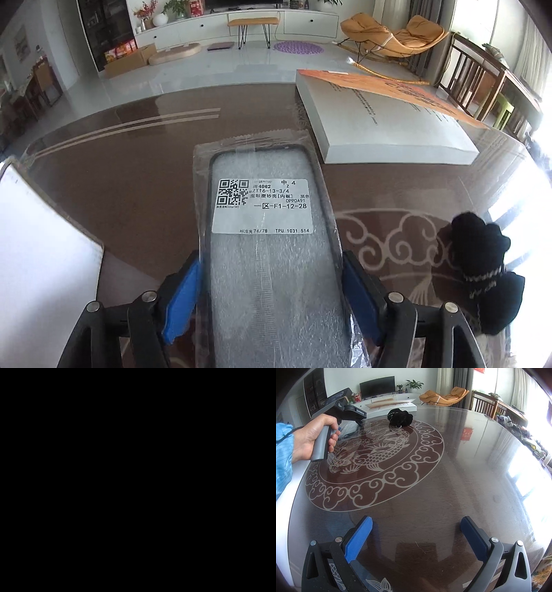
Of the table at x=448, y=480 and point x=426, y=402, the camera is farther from point x=426, y=402.
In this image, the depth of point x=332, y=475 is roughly 155 mm.
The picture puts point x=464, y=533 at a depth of 95 mm.
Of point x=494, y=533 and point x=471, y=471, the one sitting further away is point x=471, y=471.
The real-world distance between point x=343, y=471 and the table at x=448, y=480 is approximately 181 mm.
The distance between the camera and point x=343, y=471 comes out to 159 mm.
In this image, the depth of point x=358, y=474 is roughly 154 mm.
